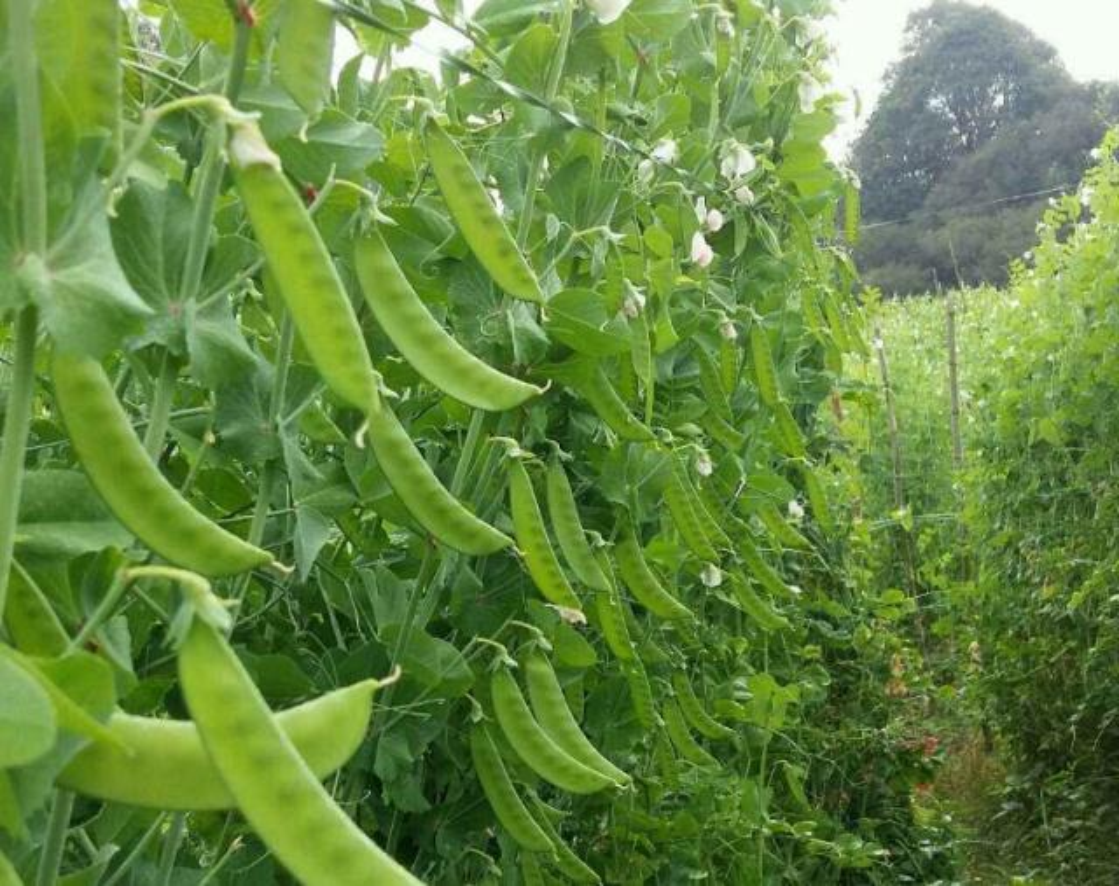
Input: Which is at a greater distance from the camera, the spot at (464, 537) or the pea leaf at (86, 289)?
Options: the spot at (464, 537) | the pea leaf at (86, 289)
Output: the spot at (464, 537)
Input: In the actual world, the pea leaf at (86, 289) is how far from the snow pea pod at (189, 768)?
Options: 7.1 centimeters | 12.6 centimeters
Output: 12.6 centimeters
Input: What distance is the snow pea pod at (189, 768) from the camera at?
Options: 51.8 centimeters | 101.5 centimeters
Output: 51.8 centimeters
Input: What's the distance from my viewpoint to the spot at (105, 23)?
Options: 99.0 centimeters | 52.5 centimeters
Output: 52.5 centimeters
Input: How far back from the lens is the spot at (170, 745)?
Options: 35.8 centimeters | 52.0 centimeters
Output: 52.0 centimeters
